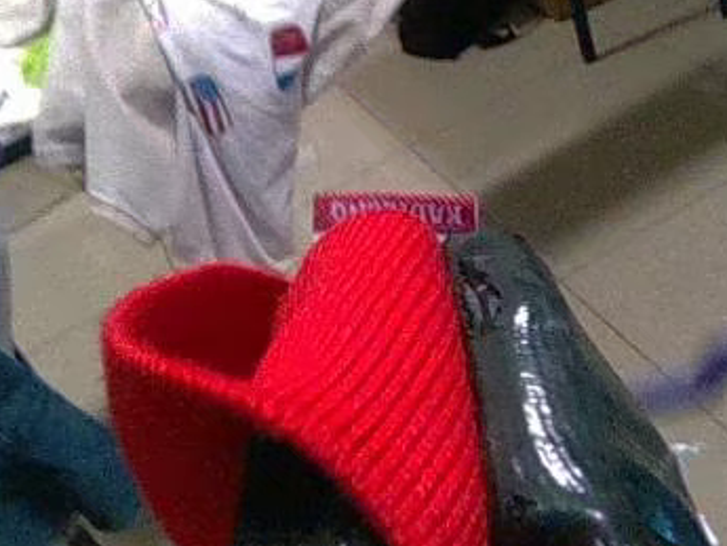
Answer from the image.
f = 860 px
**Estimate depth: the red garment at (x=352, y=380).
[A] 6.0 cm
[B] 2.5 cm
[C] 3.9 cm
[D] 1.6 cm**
[A] 6.0 cm

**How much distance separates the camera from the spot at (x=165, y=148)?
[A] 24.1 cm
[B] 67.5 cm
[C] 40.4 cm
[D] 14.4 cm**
[B] 67.5 cm

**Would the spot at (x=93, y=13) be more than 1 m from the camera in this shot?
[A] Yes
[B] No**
[B] No

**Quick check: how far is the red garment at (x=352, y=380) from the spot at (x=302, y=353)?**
0.5 cm

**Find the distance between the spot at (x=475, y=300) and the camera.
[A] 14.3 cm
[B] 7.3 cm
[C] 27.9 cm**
[B] 7.3 cm

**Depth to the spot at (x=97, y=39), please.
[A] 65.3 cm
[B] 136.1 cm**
[A] 65.3 cm

